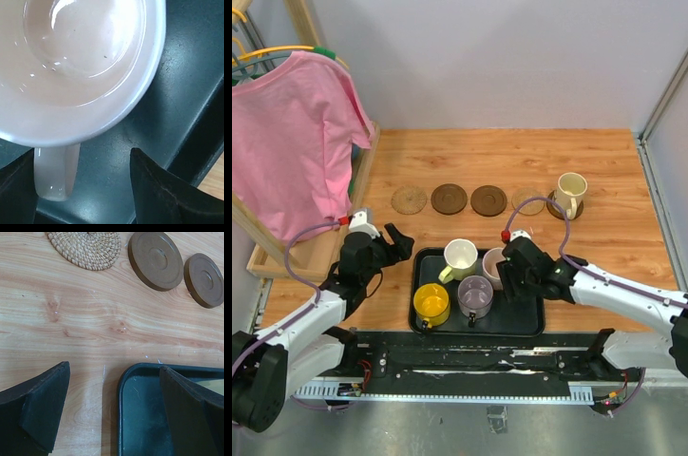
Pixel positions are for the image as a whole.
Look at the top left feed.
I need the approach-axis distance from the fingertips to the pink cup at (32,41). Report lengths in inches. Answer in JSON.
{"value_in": 1.6}
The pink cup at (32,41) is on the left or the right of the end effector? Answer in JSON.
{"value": "left"}
